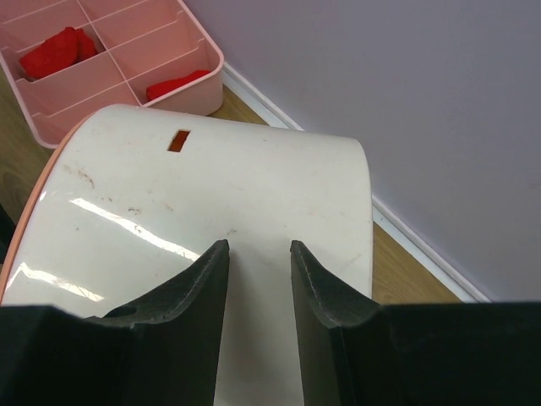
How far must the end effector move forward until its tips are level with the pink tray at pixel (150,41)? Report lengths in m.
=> 0.383
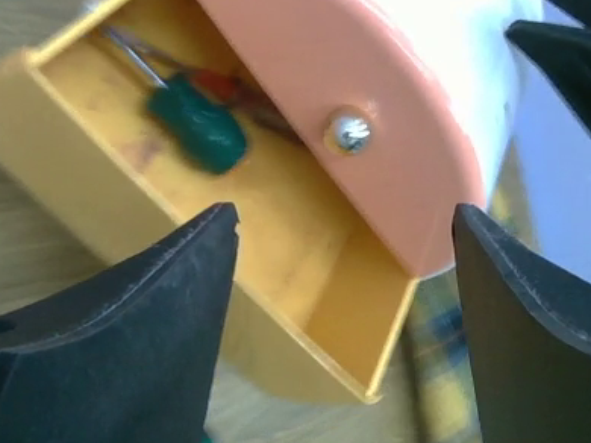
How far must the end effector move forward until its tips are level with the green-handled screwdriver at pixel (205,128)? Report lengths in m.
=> 0.126
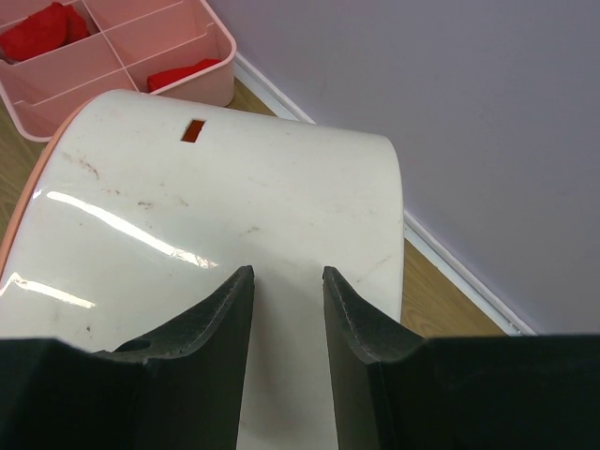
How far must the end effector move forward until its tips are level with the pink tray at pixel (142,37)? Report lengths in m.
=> 0.381
